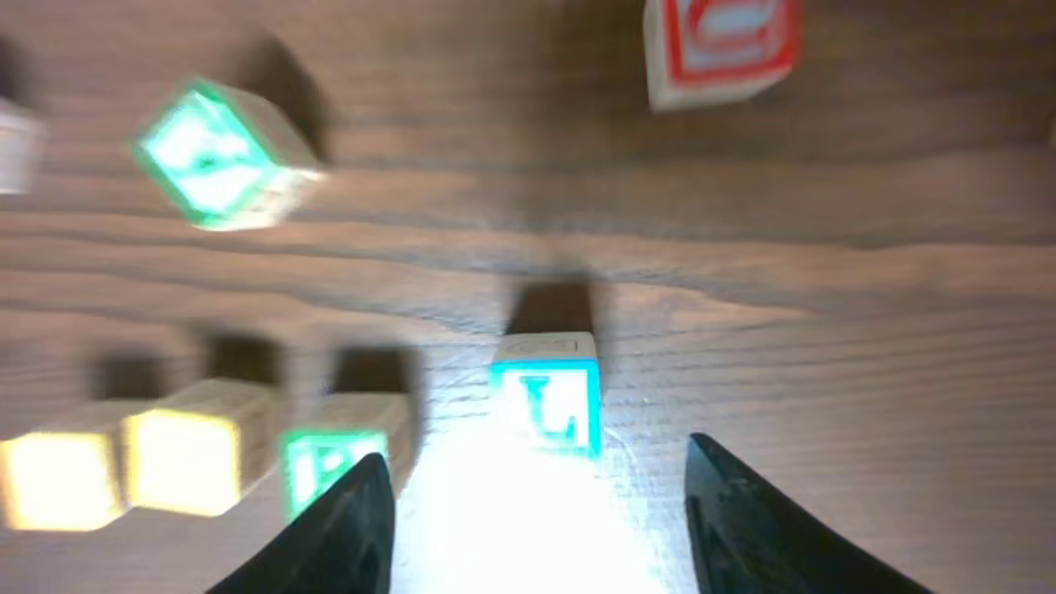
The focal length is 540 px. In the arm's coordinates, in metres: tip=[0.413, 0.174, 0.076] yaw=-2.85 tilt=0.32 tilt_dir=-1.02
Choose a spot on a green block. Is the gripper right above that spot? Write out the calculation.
Green block: pixel (320, 452)
Where the gripper would land: (539, 399)
Offset right in the picture ≈ -0.063 m
Offset up in the picture ≈ -0.019 m
Picture right, in the arm's axes = (cos(yaw), sin(yaw)) = (cos(-2.85), sin(-2.85)) = (-0.958, -0.287)
Picture up, in the arm's axes = (-sin(yaw), cos(yaw)) = (0.287, -0.958)
Move = offset right × picture right + offset up × picture up = -0.063 × (-0.958, -0.287) + (-0.019) × (0.287, -0.958) = (0.055, 0.036) m
Goal = tip + move = (0.413, 0.174) + (0.055, 0.036) = (0.468, 0.210) m
Length of the move = √(0.055² + 0.036²) = 0.066 m
Lined up (within 0.02 m)? 0.066 ≥ 0.02, so no
